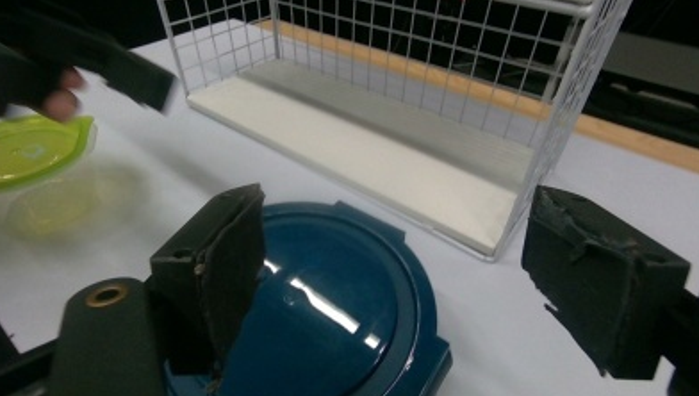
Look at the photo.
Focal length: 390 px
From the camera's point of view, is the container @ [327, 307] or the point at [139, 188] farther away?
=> point at [139, 188]
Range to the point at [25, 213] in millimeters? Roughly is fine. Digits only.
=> 308
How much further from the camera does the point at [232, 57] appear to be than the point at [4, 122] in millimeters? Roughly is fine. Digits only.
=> 259
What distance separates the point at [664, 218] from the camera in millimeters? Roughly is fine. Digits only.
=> 342
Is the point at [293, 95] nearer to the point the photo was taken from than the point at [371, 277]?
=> no
